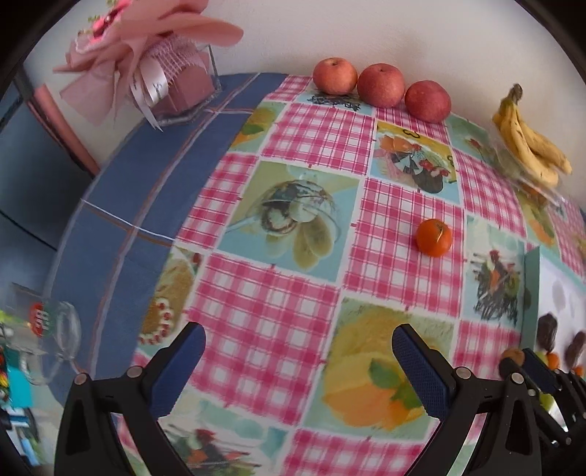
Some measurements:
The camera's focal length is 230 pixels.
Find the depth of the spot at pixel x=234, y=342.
168 mm or so.
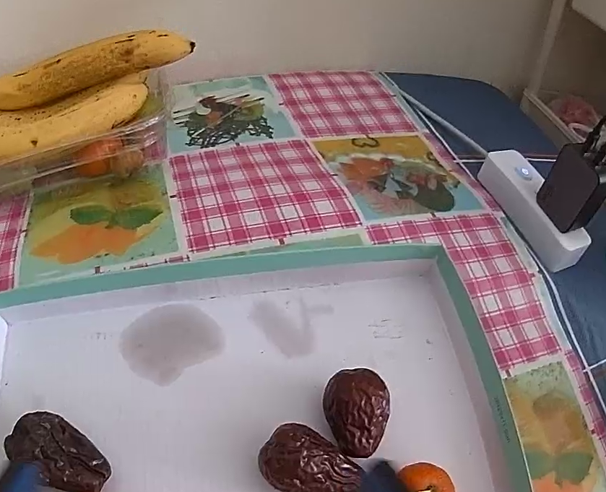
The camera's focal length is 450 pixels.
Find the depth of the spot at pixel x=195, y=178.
330 mm or so.
